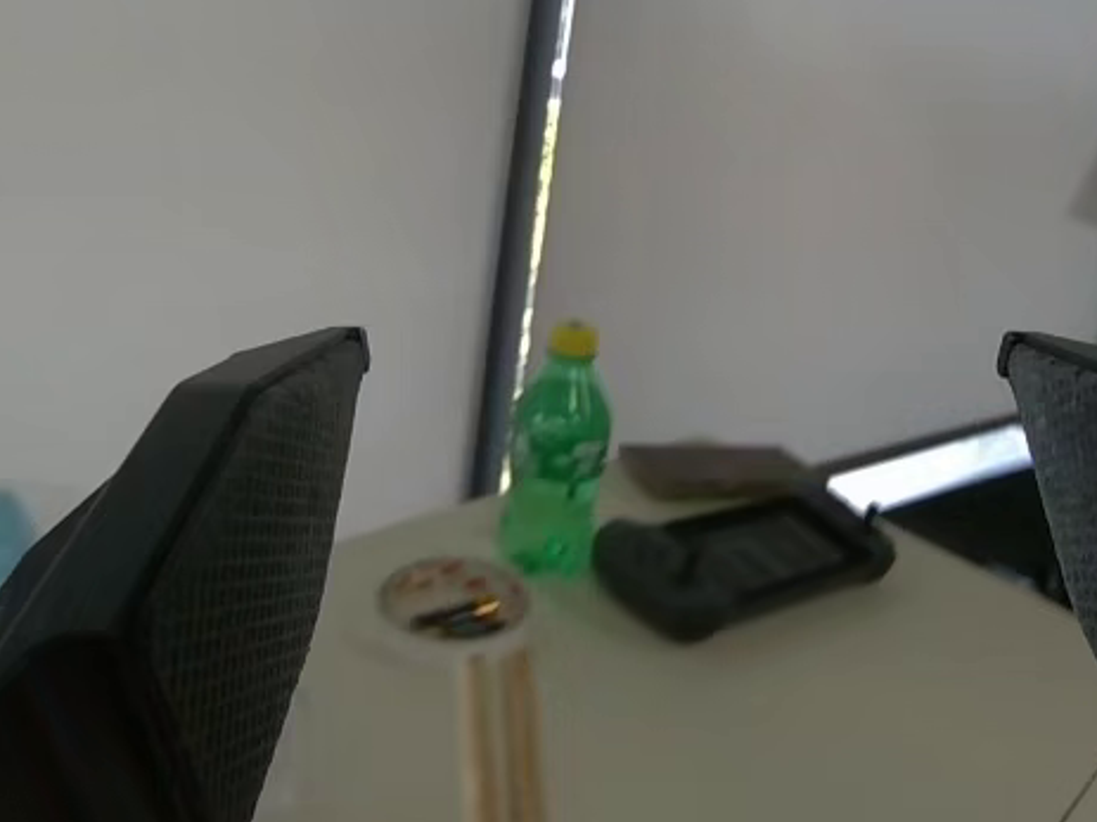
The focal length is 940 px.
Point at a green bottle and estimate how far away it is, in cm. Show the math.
Position in the image: (548, 474)
Edges: (542, 575), (576, 322)
Size in pixels = √((576 − 542)² + (575 − 322)²) = 255 px
Physical size ≈ 16.3 cm
Distance from the camera = focal length × physical size ÷ size in pixels = 940 × 16.3 ÷ 255 = 60.1 cm
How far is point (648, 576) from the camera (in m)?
0.56
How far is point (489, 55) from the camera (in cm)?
86.4
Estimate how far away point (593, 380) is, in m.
0.61
